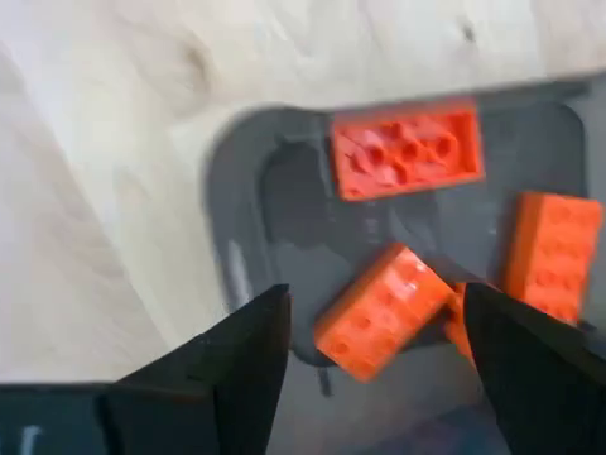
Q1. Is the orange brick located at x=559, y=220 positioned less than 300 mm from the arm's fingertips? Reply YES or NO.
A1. YES

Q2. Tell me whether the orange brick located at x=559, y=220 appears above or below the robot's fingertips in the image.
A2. Above

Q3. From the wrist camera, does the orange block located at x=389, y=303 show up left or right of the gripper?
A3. Right

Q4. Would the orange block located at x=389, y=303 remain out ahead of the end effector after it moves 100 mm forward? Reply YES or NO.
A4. NO

